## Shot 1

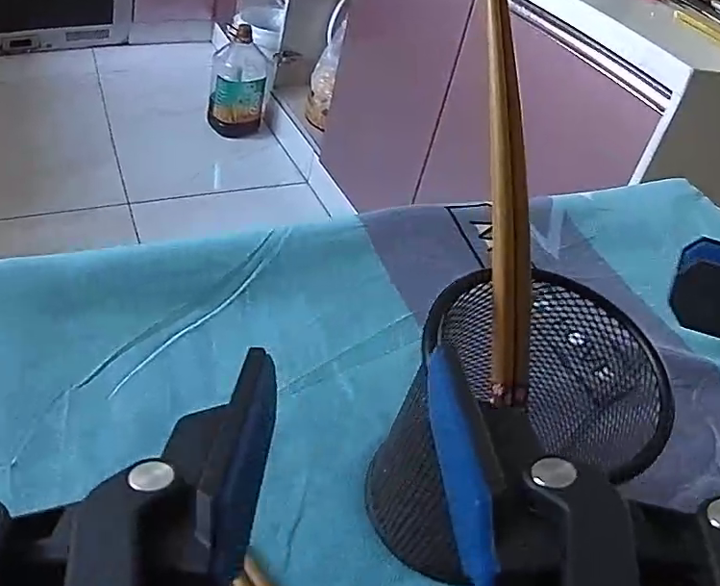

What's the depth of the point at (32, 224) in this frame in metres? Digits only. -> 1.30
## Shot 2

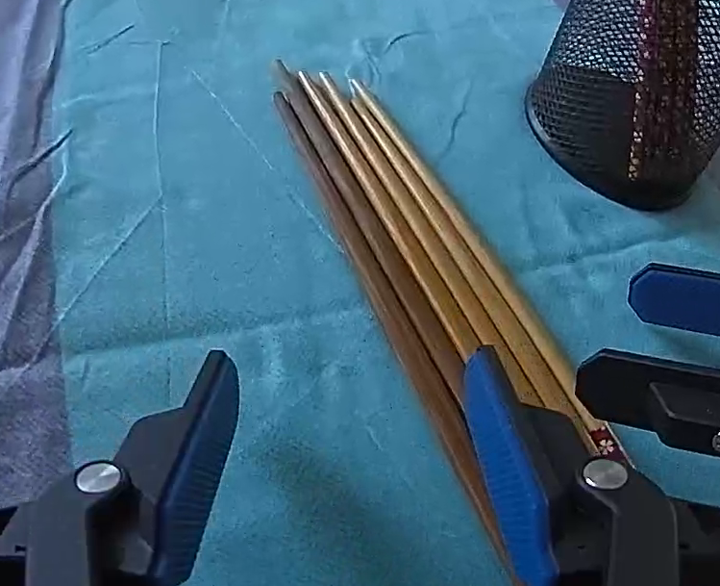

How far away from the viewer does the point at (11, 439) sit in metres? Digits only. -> 0.11
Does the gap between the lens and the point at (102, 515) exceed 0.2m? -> No
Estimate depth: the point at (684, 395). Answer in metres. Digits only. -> 0.11
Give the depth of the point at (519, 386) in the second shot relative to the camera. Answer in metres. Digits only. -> 0.14
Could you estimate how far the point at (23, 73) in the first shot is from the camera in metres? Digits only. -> 1.77
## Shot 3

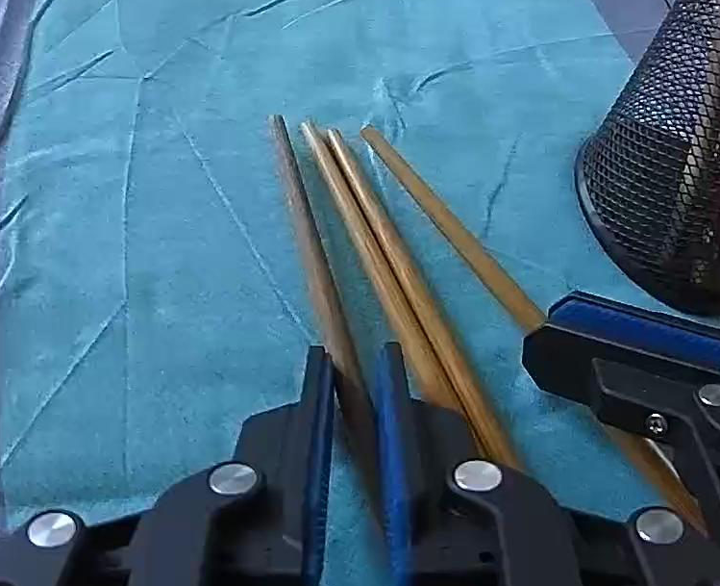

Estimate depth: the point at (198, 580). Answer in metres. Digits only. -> 0.07
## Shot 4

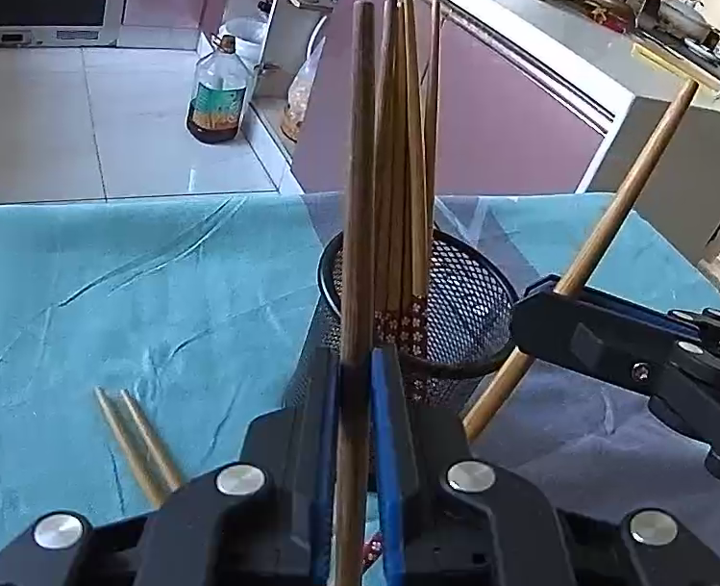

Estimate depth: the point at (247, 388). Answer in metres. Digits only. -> 0.29
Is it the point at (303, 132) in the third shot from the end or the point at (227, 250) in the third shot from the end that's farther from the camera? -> point at (303, 132) in the third shot from the end
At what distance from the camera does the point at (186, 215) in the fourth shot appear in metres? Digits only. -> 0.36
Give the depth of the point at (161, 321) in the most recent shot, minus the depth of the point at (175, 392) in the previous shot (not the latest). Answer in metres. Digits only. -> 0.16
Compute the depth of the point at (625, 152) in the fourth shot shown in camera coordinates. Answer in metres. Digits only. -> 0.76
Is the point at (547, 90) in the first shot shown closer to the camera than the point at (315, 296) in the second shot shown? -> No
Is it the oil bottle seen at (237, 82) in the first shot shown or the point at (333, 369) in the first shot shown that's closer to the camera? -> point at (333, 369) in the first shot shown
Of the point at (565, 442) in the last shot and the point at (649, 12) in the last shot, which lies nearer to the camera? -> point at (565, 442) in the last shot
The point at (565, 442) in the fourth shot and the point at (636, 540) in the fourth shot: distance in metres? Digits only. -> 0.27
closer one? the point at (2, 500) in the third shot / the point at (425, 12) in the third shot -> point at (2, 500) in the third shot
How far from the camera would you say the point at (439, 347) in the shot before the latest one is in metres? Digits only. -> 0.15
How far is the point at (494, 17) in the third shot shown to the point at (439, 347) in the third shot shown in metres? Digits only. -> 0.16
